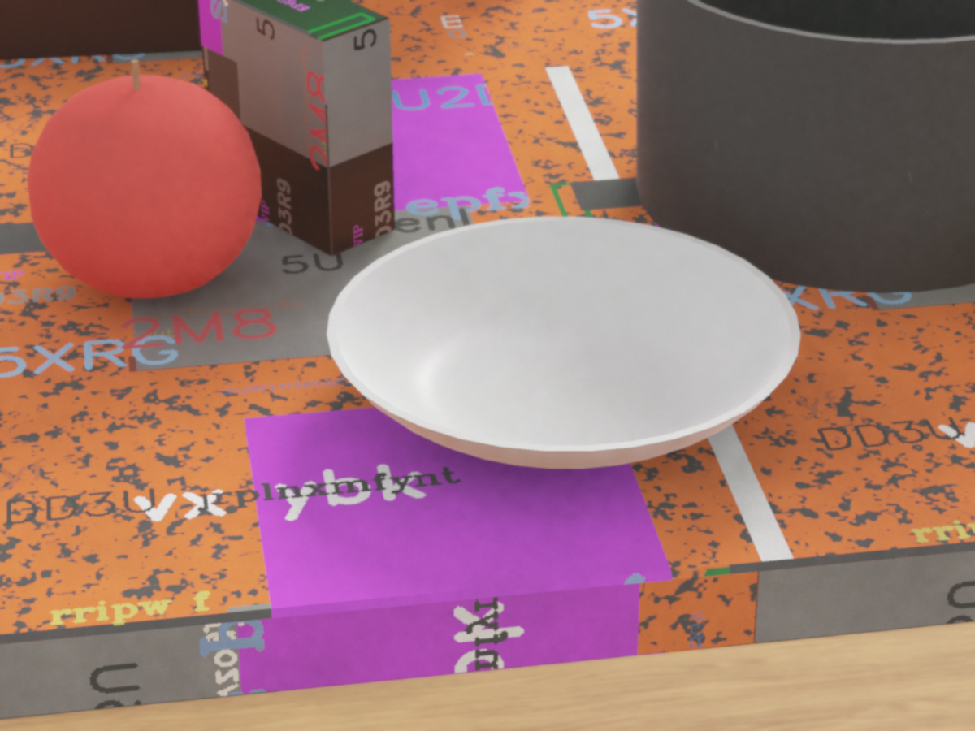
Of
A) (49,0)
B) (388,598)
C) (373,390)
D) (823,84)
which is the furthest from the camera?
(49,0)

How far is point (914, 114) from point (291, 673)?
11.29 inches

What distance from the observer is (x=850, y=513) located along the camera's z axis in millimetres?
762

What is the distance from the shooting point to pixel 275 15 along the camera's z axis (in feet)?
2.885

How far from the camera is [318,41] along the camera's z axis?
2.830 feet

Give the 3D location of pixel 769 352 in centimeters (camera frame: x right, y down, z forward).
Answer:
(9.0, -0.4, 80.5)

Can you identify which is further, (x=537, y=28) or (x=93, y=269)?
(x=537, y=28)

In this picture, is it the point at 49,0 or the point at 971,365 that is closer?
the point at 971,365

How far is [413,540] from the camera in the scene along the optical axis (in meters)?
0.751

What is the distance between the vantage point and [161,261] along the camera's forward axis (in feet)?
2.768

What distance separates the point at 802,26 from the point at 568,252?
0.633 ft

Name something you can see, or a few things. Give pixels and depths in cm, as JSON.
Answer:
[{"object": "box", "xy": [309, 111], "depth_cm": 88.1}]

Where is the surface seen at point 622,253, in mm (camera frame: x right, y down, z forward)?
(46, -38, 863)

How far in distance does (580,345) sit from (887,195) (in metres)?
0.118

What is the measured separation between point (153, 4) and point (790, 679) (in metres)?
1.024

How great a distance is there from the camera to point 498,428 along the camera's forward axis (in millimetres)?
797

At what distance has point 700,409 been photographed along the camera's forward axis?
0.802 meters

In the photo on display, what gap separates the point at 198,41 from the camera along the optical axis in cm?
105.9
